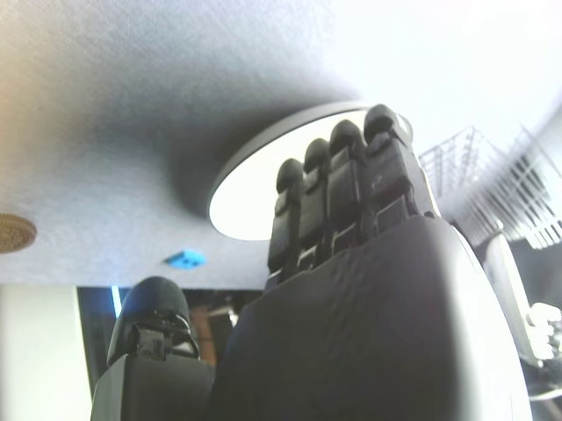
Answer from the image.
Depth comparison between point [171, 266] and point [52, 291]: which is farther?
point [52, 291]
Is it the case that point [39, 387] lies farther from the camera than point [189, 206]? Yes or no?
Yes
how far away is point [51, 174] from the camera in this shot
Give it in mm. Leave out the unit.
166
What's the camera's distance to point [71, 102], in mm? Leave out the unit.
134
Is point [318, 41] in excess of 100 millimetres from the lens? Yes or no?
Yes
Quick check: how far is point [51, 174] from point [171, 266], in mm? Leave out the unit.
208
